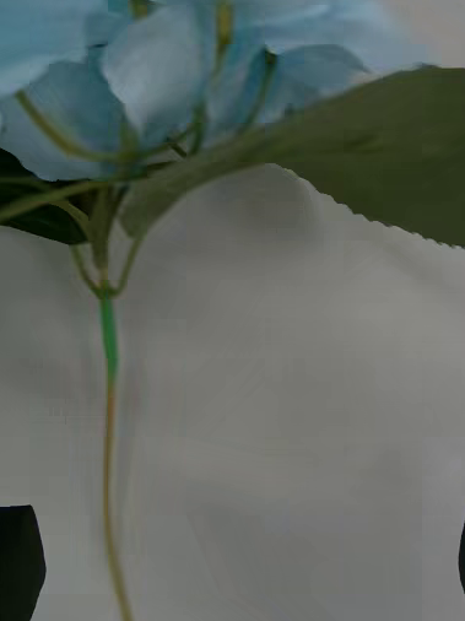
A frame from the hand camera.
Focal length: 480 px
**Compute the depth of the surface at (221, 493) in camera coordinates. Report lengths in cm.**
The surface at (221, 493) sits about 19.6 centimeters away.

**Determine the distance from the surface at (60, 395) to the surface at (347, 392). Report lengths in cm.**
Roughly 10.6 centimeters.

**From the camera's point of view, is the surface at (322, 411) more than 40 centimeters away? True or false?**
False

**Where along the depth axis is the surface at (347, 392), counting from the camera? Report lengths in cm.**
The depth is 18.2 centimeters.

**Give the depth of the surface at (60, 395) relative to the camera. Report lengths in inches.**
Depth: 7.1 inches.

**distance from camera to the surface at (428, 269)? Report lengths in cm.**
Roughly 16.6 centimeters.

